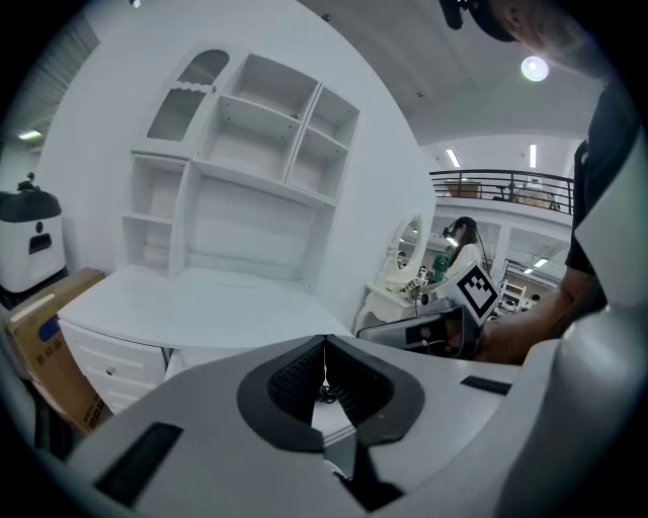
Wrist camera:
- sensor-to-spot at pixel column 399, row 180 distance: 1342 millimetres
- the spot at pixel column 323, row 311-to-spot at pixel column 373, row 147 depth gap: 368 millimetres
- the spot at pixel column 327, row 157 depth (from camera): 847 millimetres
- range the spot at pixel column 399, row 180 to the spot at pixel column 357, row 168: 571 millimetres
- spatial distance the spot at pixel column 323, row 311 to the spot at pixel column 327, row 157: 898 millimetres
- the spot at pixel column 357, row 168 camera depth: 1068 millimetres
- the spot at pixel column 346, row 269 distance to camera: 1268 millimetres
- the spot at pixel column 371, row 128 z distance from camera: 1024 millimetres
